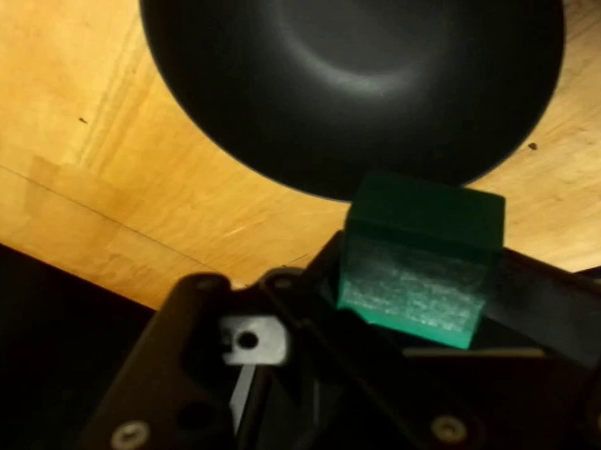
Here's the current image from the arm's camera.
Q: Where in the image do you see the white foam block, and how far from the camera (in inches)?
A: White foam block not visible.
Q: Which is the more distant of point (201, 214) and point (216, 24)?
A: point (201, 214)
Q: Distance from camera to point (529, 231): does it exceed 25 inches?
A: No.
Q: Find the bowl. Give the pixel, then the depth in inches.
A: (307, 124), 11.2 inches
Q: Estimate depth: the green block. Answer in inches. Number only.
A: 4.7
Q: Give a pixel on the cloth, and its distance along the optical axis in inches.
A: Not in view.
